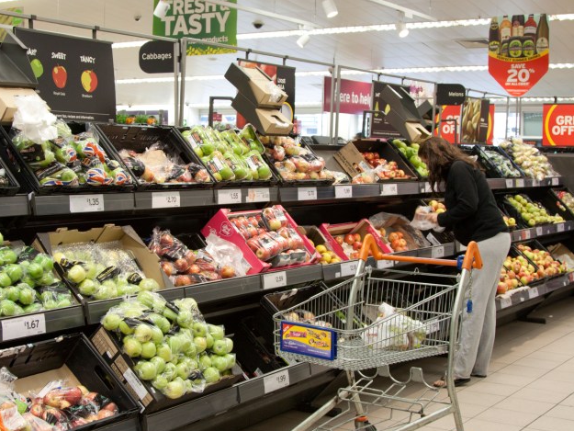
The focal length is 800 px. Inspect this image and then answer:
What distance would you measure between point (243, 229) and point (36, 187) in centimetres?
130

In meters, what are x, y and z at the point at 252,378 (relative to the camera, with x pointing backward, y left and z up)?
(-4.00, 0.18, -0.82)

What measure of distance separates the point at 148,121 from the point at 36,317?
399cm

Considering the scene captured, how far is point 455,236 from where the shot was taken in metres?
5.55

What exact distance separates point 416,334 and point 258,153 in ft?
5.17

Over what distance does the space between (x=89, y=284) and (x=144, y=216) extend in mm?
946

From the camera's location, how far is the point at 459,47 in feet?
61.4

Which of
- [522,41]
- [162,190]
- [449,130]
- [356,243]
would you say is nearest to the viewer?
[162,190]

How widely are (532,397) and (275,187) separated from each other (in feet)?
7.29

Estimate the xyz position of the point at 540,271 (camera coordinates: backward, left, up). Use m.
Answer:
(-7.52, -2.33, -0.52)

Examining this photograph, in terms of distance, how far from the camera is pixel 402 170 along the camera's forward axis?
6206 mm

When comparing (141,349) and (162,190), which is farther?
(162,190)

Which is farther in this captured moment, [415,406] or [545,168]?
[545,168]

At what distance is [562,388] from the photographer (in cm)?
549

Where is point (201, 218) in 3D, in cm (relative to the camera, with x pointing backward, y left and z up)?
(-450, 49, -2)

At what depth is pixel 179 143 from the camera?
4253mm

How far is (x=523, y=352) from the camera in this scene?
6.57m

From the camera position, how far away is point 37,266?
3101mm

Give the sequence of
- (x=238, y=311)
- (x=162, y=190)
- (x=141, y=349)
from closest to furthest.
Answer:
(x=141, y=349) → (x=162, y=190) → (x=238, y=311)

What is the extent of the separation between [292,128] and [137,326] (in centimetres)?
219

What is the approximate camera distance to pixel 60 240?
11.7 feet

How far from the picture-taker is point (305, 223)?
5.69 metres
